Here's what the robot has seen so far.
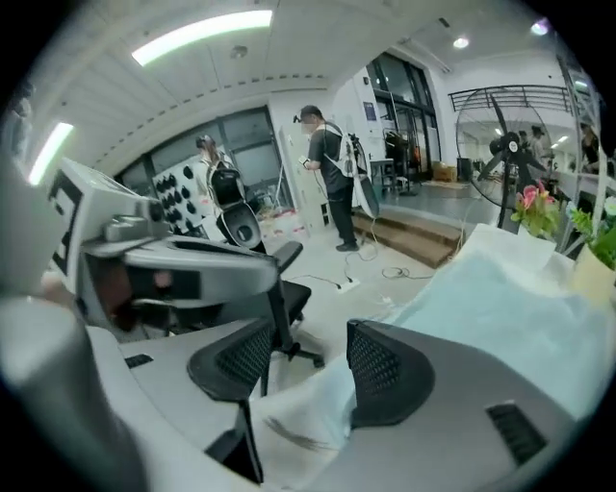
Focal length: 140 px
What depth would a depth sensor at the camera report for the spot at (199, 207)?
Approx. 2.37 m
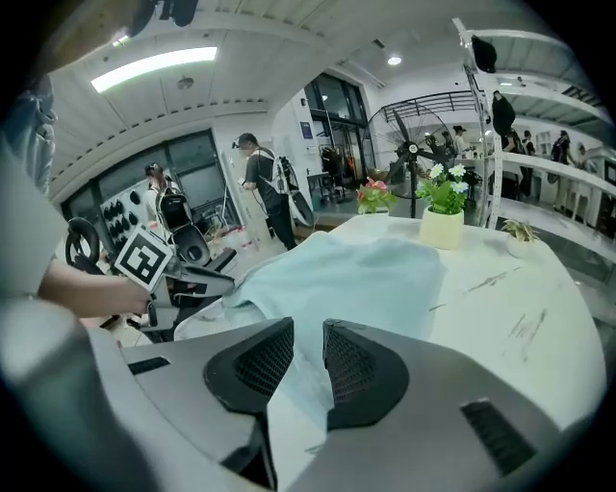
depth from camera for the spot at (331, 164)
Approx. 3.38 m
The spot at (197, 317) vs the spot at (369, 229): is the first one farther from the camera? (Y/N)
N
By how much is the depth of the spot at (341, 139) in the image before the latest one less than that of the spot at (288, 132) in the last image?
1.62 m
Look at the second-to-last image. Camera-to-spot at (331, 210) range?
Approx. 1.57 m
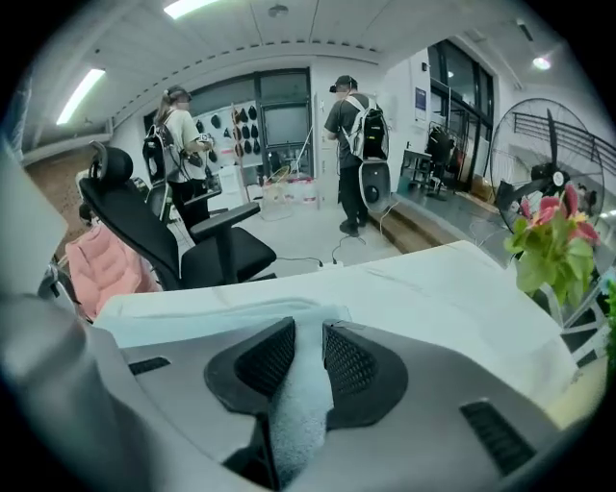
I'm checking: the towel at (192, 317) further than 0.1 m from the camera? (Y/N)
Y
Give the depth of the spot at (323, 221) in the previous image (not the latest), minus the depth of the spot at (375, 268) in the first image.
1.12 m
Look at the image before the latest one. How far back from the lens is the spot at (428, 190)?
Approx. 0.27 m
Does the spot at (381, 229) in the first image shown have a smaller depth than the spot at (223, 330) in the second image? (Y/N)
N
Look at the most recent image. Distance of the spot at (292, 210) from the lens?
Approx. 2.32 m
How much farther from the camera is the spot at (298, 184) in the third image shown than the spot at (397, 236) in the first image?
0.63 m
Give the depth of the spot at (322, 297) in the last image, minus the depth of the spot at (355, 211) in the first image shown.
-2.39 m
